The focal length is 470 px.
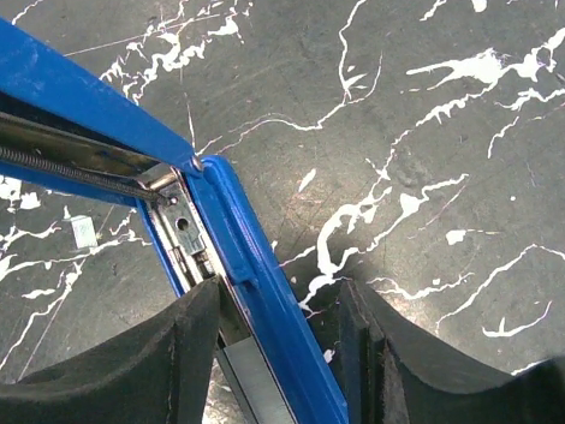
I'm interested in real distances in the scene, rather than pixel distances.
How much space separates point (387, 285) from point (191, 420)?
90 millimetres

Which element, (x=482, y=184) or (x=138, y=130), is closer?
(x=138, y=130)

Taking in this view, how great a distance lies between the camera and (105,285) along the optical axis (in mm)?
182

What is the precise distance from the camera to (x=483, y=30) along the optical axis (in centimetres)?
18.1

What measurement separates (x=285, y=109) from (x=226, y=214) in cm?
4.8

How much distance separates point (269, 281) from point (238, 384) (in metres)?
0.035

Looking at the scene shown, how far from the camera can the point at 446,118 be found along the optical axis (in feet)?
0.587

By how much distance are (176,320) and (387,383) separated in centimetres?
4.8

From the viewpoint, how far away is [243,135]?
0.184 meters

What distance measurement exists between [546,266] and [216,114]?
5.40 inches

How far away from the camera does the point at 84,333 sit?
18.1 cm

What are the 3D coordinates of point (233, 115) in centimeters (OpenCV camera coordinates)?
(-1.9, -3.7, 18.5)

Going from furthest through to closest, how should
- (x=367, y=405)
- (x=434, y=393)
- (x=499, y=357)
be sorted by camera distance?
(x=499, y=357)
(x=367, y=405)
(x=434, y=393)

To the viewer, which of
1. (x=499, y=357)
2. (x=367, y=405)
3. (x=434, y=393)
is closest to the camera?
(x=434, y=393)

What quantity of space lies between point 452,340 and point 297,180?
83mm

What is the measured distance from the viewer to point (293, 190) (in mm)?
180

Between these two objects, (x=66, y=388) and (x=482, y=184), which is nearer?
(x=66, y=388)

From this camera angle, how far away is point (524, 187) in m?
0.174

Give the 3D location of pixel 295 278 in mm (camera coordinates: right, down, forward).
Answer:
(5, 25, 177)

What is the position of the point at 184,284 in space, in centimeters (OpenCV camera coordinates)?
(-3.2, 2.4, 15.6)

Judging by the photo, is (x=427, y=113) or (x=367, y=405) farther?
(x=427, y=113)

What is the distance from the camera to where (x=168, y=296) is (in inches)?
7.09

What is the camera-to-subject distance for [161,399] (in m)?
0.086
